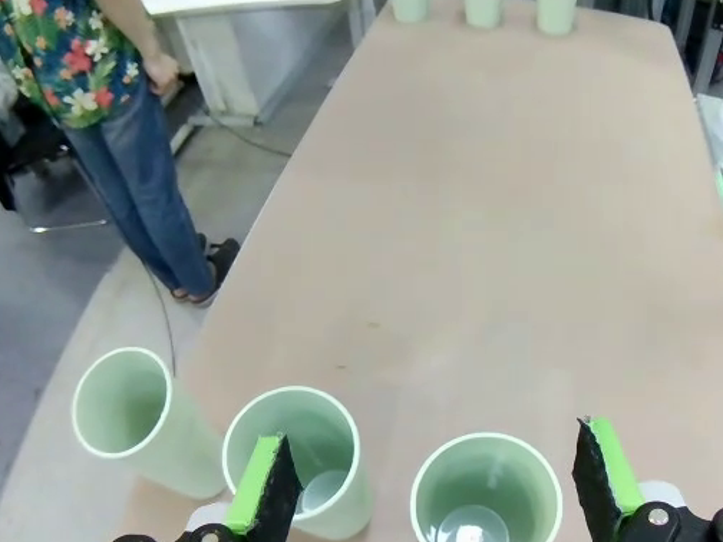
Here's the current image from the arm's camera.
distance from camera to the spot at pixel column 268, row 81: 2.4m.
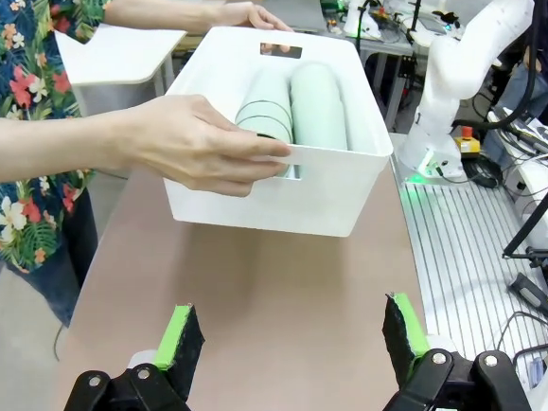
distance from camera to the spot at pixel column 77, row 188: 0.7m.
